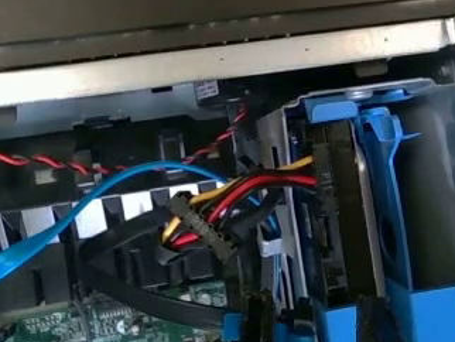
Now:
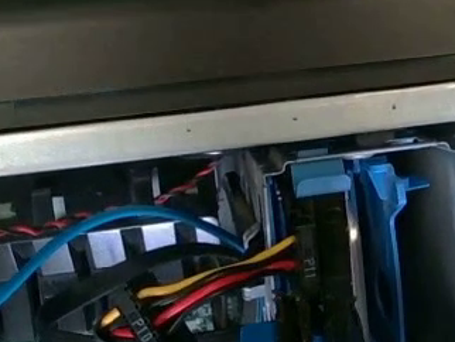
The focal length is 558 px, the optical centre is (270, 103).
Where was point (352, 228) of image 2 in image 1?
[360, 161]
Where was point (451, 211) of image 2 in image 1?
[440, 156]
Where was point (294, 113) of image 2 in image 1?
[305, 45]
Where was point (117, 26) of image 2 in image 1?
out of view
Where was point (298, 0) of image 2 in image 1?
out of view
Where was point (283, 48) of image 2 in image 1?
out of view
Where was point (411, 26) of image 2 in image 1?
out of view
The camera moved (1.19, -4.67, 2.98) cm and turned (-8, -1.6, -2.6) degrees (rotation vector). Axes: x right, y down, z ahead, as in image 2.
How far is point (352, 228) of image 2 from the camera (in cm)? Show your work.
Match in image 1: (360, 161)
Lens distortion: small
Without the rotation = (360, 161) rotated by (8, 1.6, 2.6) degrees = (375, 87)
Parallax in y = 87 - 228 = -141 px
Pixels from centre = 87 - 103 = -16 px
Depth = (focal length * move down - pixels from centre * move ahead) / parallax = (558 * (-4.67) - (-16) * 2.98) / (-141) = (-2605.86 - (-47.68)) / (-141) = -2558.18 / (-141) = 18.1 cm
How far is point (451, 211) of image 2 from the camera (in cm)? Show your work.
Match in image 1: (440, 156)
Lens distortion: small
Without the rotation = (440, 156) rotated by (8, 1.6, 2.6) degrees = (456, 86)
Parallax in y = 86 - 211 = -125 px
Pixels from centre = 86 - 103 = -17 px
Depth = (focal length * move down - pixels from centre * move ahead) / parallax = (558 * (-4.67) - (-17) * 2.98) / (-125) = (-2605.86 - (-50.66)) / (-125) = -2555.2 / (-125) = 20.4 cm
